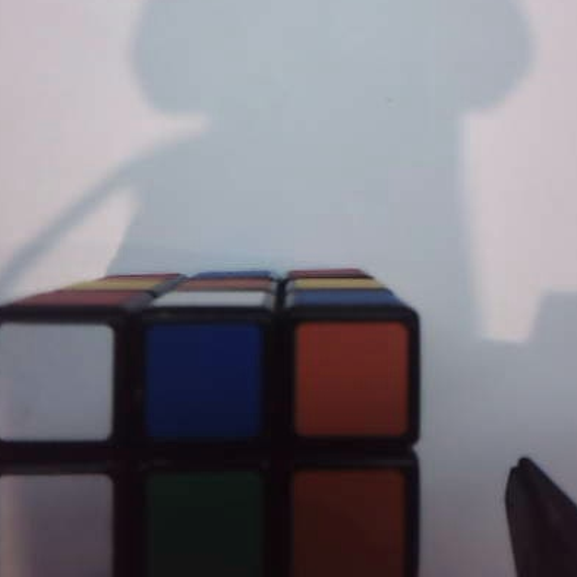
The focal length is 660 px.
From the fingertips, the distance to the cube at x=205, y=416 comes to 0.018 m.
